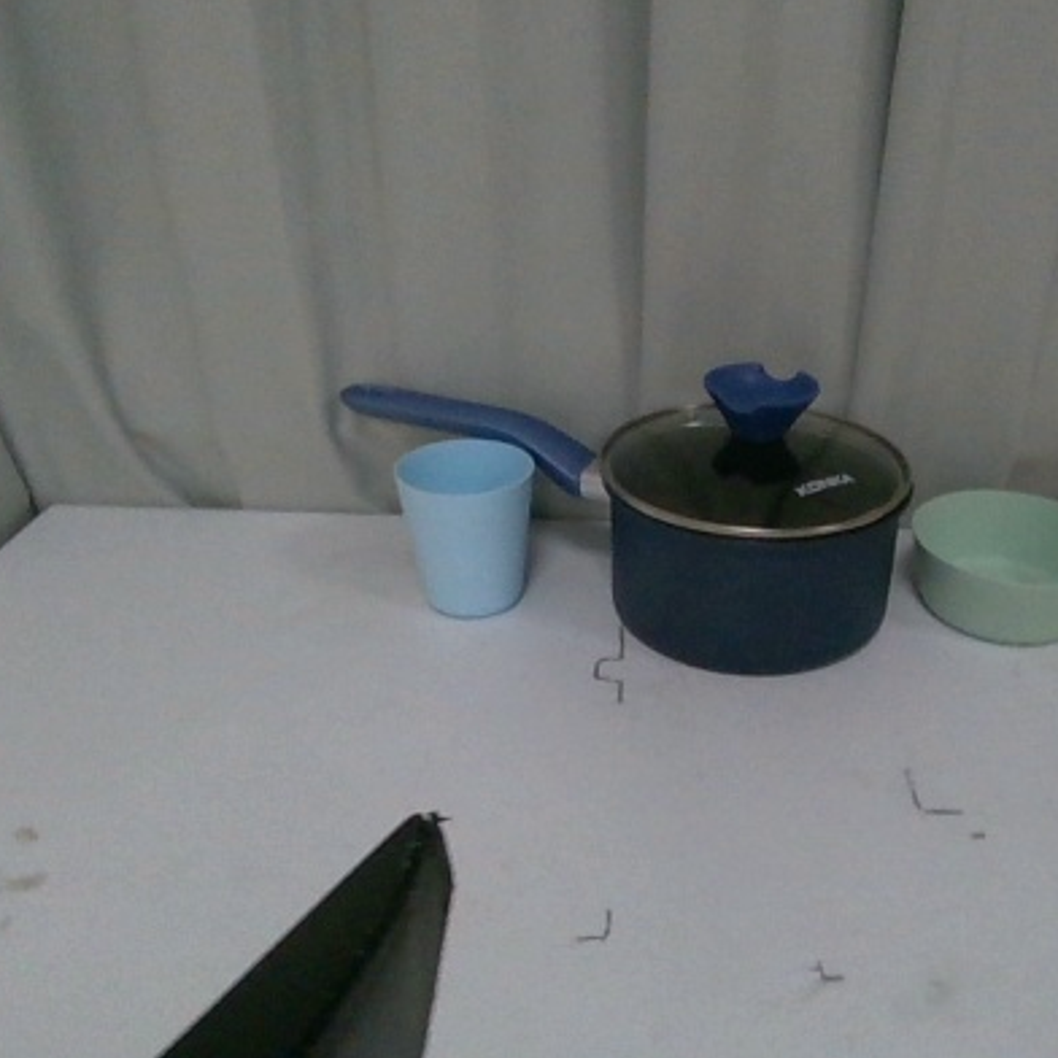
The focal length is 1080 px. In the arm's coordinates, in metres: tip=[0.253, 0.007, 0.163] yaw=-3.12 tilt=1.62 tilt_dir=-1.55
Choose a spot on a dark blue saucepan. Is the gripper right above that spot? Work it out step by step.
Dark blue saucepan: at (759, 551)
Spot straight below the gripper: below the picture
Offset right in the picture ≈ 0.053 m
Offset up in the picture ≈ 0.398 m
Picture right, in the arm's axes = (cos(yaw), sin(yaw)) = (cos(-3.12), sin(-3.12)) = (-1.000, -0.022)
Picture up, in the arm's axes = (-sin(yaw), cos(yaw)) = (0.022, -1.000)
Move = offset right × picture right + offset up × picture up = 0.053 × (-1.000, -0.022) + 0.398 × (0.022, -1.000) = (-0.044, -0.399) m
Target = tip + move = (0.253, 0.007) + (-0.044, -0.399) = (0.209, -0.392) m
Distance to move = √((-0.044)² + (-0.399)²) = 0.401 m
Lined up (within 0.02 m)? 0.401 ≥ 0.02, so no
